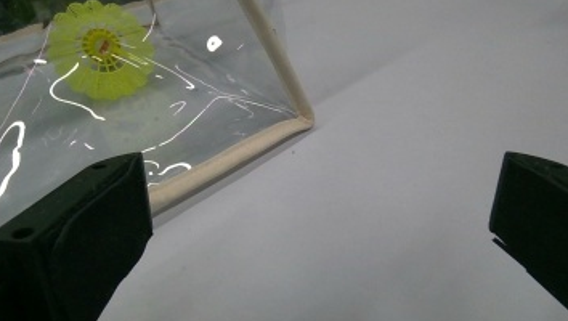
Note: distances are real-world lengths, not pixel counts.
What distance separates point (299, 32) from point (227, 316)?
10.64 inches

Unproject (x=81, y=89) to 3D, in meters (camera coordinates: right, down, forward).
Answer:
(-0.147, -0.052, 0.257)

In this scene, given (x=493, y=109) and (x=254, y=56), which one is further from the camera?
(x=254, y=56)

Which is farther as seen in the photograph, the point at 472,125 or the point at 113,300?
the point at 472,125

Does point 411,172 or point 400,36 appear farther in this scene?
point 400,36

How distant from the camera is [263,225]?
15.8cm

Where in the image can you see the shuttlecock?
(101, 48)

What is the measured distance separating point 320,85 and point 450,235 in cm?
14.2

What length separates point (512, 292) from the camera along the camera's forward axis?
127mm

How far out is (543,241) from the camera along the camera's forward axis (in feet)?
0.24

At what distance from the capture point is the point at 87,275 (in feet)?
0.21

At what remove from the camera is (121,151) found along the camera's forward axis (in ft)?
0.68

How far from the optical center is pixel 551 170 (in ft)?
0.24

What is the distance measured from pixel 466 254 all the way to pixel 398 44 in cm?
21.4

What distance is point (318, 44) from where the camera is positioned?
1.009 ft

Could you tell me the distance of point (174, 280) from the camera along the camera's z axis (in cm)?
14.0

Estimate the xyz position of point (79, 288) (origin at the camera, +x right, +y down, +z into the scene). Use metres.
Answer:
(-0.037, 0.023, 0.063)

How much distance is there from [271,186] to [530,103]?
181 millimetres
